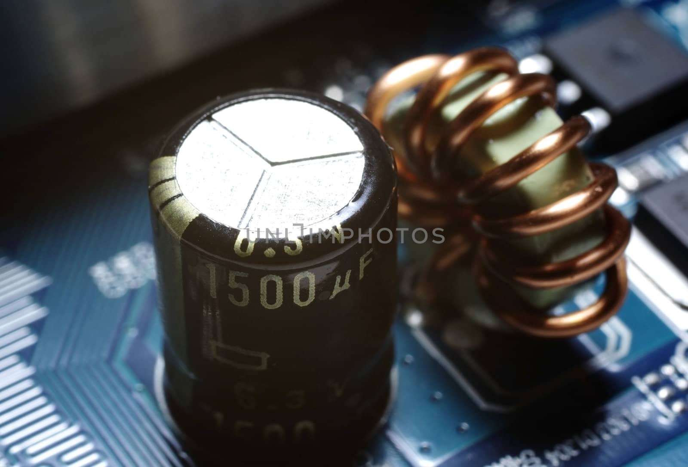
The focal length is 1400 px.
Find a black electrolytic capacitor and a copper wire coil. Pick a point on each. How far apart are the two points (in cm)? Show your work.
Black electrolytic capacitor: at (276, 271), depth ≈ 5.3 cm
Copper wire coil: at (495, 182), depth ≈ 5.9 cm
Difference across the image ≈ 1.0 cm
Depth difference = 5.9 − 5.3 = 0.6 cm
Straight-line distance = √(difference across the image² + depth difference²) = √(1.0² + 0.6²) = 1.2 cm
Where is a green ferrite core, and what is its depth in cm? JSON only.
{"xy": [529, 190], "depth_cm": 6.0}
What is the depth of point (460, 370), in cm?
6.6
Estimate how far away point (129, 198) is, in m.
0.073
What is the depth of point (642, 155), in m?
0.075
